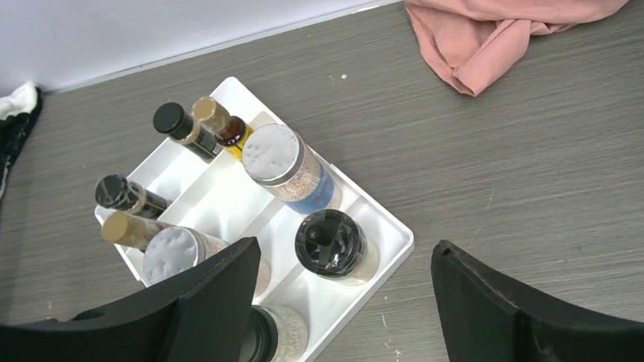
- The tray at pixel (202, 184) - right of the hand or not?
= no
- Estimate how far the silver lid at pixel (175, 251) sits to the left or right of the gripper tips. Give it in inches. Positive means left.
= 5.9
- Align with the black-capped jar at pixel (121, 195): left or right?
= left
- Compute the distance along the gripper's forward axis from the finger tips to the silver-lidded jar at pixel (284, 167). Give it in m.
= 0.152
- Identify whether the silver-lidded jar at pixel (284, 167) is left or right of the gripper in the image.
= left
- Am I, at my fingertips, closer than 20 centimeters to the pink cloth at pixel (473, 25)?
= no
